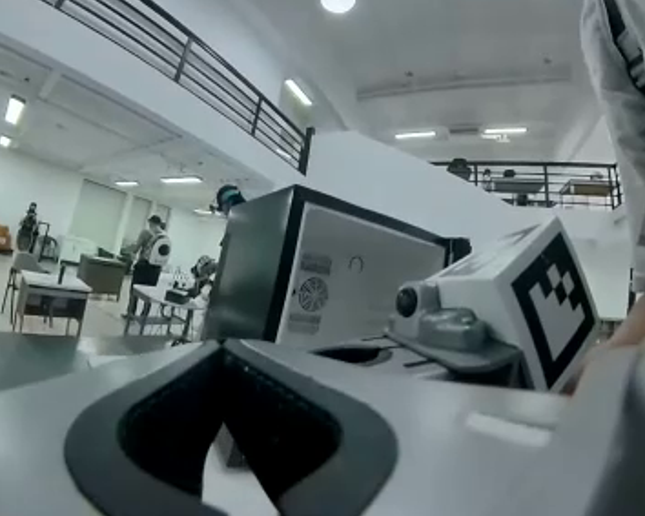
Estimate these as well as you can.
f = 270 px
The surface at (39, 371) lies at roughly 119.0 centimetres from the camera.
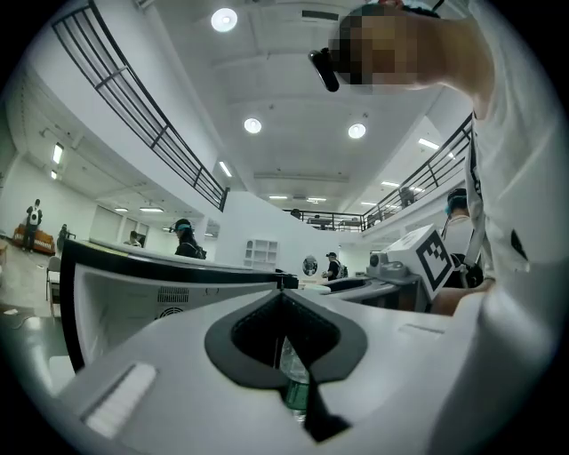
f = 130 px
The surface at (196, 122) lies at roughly 290.9 centimetres from the camera.
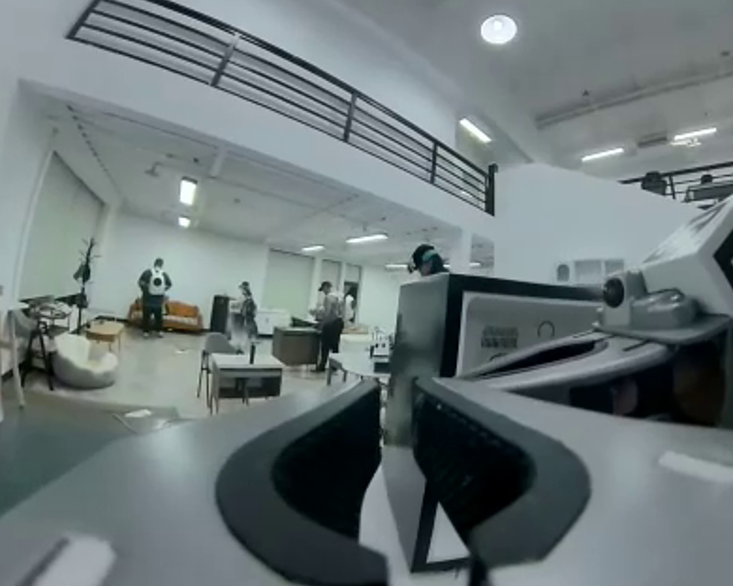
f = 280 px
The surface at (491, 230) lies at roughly 463.1 centimetres from the camera.
